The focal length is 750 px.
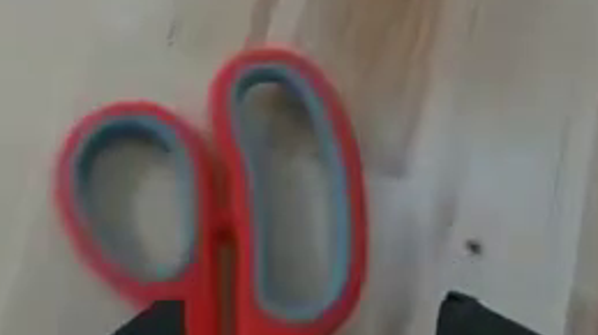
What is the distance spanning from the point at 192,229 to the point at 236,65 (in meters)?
0.043

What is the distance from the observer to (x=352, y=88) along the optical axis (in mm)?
195

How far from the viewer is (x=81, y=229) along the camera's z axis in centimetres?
17.9

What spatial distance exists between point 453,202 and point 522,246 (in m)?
0.020

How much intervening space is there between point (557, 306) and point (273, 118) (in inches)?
3.29

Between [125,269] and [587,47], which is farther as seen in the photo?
[587,47]

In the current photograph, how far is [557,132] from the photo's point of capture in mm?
194

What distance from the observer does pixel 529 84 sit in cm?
19.7

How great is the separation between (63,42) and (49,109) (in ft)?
0.061

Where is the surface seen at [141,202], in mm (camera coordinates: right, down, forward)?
(-40, 9, 186)

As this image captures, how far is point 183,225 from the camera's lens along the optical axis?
7.19 inches

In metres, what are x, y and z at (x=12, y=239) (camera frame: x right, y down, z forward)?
(-0.072, 0.018, 0.182)

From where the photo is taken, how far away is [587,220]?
0.189m

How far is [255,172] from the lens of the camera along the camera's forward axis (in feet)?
0.607

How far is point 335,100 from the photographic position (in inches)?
7.46

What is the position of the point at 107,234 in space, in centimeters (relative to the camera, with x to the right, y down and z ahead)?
(-4.8, 1.7, 18.3)

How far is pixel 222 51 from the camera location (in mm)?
196

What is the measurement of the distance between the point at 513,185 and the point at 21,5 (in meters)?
0.136

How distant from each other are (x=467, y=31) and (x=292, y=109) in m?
0.051
